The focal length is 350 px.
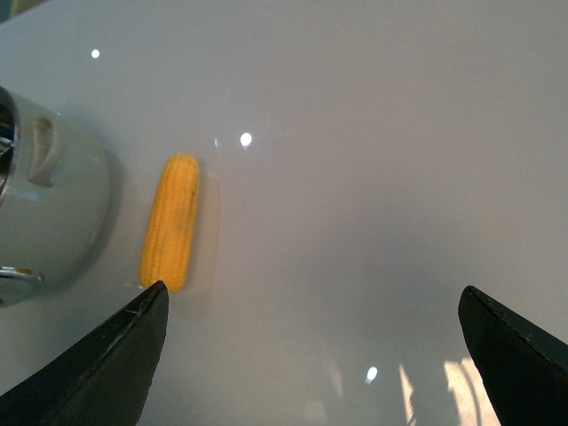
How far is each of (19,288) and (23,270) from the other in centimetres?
2.7

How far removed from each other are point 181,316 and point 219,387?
0.087m

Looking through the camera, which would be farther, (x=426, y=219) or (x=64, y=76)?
(x=64, y=76)

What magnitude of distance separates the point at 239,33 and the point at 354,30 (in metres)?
0.163

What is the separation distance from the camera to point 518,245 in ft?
1.018

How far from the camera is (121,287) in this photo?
43.5 cm

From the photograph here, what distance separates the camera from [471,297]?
0.094m

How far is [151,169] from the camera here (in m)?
0.468

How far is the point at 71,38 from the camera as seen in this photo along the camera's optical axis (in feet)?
2.027

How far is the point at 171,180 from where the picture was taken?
0.393 m

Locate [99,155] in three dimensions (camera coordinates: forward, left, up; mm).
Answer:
(441, 232, 77)

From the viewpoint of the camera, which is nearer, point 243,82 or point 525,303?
point 525,303

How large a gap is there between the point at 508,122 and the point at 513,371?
33.6cm

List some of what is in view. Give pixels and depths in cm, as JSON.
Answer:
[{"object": "corn", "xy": [171, 222], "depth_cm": 37.9}, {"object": "pot", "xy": [71, 204], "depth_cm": 38.9}]

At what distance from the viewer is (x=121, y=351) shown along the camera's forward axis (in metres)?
0.075

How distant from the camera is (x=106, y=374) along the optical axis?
0.232ft

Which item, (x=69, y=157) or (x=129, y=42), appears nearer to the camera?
(x=69, y=157)

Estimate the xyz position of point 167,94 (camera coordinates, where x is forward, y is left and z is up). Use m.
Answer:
(0.499, 0.166, 0.174)
